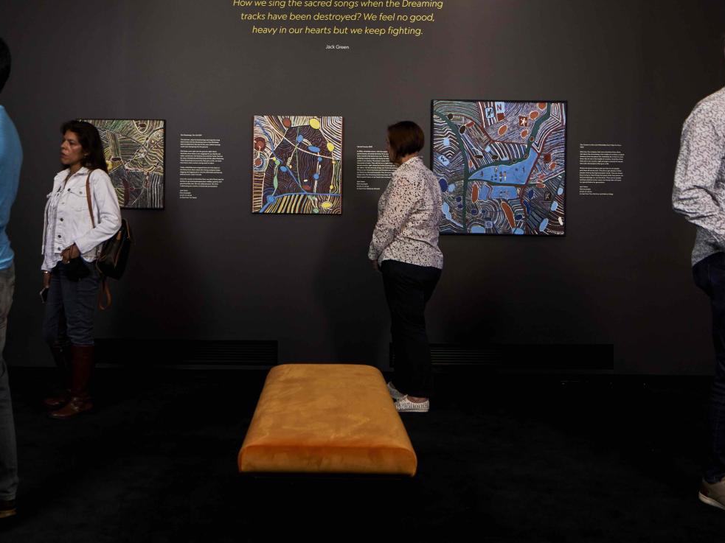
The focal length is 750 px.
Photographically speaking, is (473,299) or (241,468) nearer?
(241,468)

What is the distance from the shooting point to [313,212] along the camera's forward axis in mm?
5744

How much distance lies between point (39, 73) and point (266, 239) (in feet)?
7.23

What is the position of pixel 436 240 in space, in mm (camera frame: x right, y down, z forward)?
(460, -198, 4735)

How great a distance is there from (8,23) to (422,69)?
3254 mm

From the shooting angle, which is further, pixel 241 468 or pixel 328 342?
pixel 328 342

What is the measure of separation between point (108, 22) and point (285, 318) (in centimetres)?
269

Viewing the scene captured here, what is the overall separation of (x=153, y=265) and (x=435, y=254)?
229 centimetres

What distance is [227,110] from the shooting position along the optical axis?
18.7 feet

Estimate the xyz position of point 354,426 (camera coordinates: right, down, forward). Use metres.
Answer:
(-0.03, 0.45, 2.22)

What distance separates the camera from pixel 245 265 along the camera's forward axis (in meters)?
5.73

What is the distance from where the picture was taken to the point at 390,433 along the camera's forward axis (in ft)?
7.16

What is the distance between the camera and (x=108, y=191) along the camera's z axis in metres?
4.28

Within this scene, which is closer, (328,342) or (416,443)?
(416,443)

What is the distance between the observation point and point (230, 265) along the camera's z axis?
18.8 ft

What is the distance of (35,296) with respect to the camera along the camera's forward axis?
5652mm

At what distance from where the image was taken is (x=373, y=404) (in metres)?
2.46

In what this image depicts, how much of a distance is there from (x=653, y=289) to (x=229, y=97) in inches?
142

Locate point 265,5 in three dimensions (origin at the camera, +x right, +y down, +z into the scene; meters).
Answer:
(-0.76, -2.08, 5.68)

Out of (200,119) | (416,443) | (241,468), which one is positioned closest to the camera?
(241,468)

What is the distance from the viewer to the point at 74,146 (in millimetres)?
4308

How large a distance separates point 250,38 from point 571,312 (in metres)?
3.27

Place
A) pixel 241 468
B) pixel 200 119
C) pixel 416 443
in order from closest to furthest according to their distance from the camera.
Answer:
1. pixel 241 468
2. pixel 416 443
3. pixel 200 119
